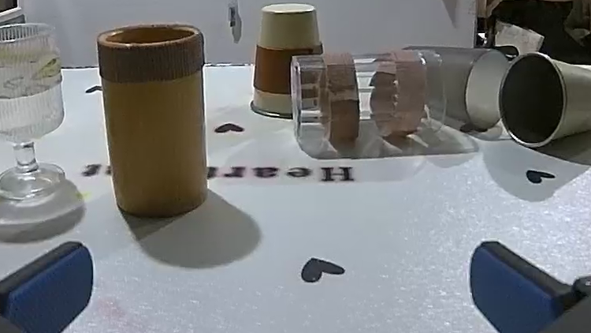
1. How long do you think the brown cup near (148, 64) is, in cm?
Around 13.4cm.
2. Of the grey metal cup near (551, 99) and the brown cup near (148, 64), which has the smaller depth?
The brown cup.
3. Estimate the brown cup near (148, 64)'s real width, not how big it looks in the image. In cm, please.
Around 6.5cm.
